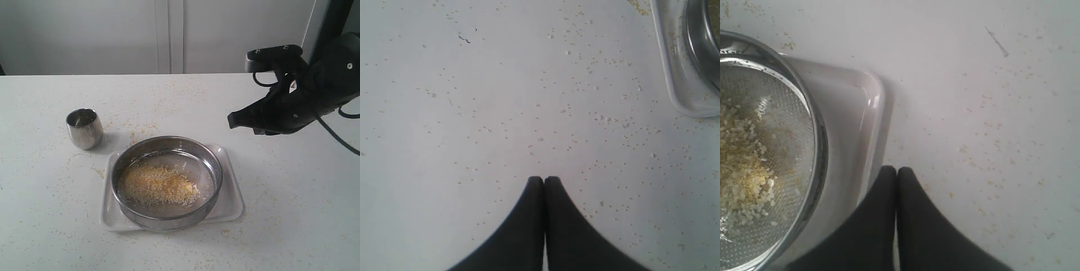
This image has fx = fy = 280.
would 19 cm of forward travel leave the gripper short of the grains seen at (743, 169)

Nope.

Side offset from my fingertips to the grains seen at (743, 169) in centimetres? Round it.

13 cm to the left.

